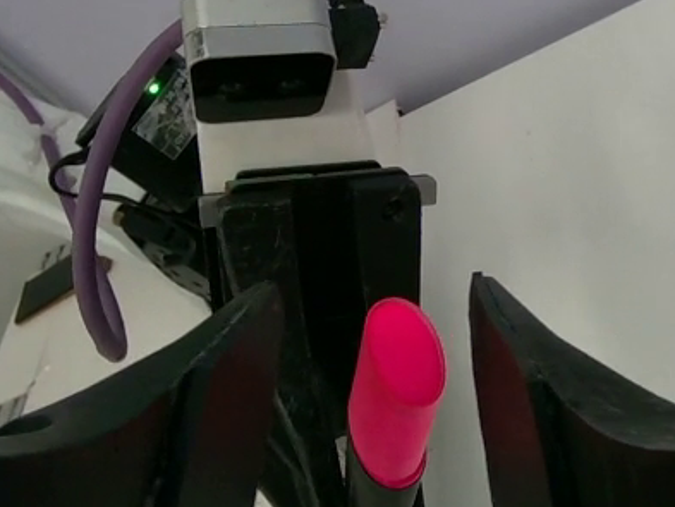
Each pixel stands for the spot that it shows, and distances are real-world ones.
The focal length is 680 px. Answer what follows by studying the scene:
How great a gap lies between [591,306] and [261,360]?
1.196 ft

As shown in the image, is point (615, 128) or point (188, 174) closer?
point (188, 174)

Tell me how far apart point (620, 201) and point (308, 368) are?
0.349m

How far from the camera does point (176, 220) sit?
0.344 m

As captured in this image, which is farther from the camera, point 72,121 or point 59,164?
point 72,121

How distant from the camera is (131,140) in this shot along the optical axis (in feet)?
0.898

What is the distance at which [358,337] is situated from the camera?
0.214m

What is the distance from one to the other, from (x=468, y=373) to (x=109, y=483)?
16.86 inches

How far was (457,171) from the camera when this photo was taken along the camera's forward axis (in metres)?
0.592

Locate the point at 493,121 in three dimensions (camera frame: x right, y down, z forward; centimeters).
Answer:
(14.1, -12.0, 59.9)

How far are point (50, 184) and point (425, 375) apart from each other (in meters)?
0.331

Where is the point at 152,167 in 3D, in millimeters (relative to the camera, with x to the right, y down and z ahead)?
(-75, -35, 282)

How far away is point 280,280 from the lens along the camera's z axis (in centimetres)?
20.7

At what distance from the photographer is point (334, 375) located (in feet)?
0.690

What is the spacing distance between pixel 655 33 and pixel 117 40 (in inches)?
19.29

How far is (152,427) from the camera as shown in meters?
0.077

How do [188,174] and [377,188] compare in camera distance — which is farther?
[188,174]

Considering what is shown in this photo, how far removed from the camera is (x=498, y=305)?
0.396 ft

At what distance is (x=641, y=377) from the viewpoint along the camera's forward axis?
1.305 ft

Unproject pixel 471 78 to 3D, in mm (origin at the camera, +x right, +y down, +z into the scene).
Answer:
(139, -181, 684)

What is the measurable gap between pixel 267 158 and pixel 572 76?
1.423 feet

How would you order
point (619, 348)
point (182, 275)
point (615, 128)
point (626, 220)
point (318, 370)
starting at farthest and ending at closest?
1. point (615, 128)
2. point (626, 220)
3. point (619, 348)
4. point (182, 275)
5. point (318, 370)

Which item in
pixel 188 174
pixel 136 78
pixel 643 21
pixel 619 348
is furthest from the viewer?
pixel 643 21
